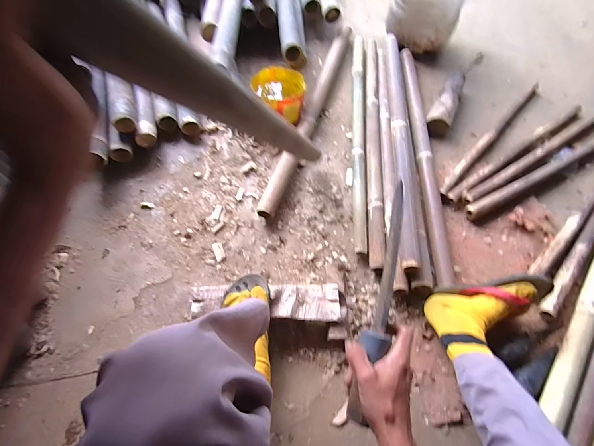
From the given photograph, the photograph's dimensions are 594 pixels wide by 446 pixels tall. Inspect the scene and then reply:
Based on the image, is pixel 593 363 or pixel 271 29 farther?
pixel 271 29

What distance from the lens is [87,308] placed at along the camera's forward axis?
2.170 feet

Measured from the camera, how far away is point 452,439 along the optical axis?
0.574m

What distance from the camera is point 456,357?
0.559 m

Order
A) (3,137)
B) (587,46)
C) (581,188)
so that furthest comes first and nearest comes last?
(587,46)
(581,188)
(3,137)

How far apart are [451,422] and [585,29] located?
5.004 ft

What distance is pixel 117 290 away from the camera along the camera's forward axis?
0.683 meters

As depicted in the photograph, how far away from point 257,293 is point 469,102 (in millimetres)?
906

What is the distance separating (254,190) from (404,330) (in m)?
0.528

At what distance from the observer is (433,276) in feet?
2.267

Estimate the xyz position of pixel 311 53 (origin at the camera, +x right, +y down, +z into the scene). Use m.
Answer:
(0.049, -0.568, 1.059)

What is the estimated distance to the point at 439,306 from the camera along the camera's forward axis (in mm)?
634

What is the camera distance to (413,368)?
0.631 metres

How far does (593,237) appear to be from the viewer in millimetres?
770

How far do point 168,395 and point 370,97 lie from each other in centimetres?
93.4

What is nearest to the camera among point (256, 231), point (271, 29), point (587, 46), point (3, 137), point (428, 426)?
point (3, 137)

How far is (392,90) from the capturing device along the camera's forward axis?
91.9 centimetres

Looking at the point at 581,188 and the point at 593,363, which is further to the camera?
the point at 581,188

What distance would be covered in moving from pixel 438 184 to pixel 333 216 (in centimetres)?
28.4

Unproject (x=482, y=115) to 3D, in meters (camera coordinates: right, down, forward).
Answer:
(0.575, -0.333, 0.976)

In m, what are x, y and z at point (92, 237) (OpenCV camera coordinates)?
(-0.477, 0.035, 0.735)

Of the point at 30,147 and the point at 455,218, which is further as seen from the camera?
the point at 455,218

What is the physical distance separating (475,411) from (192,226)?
0.656 metres
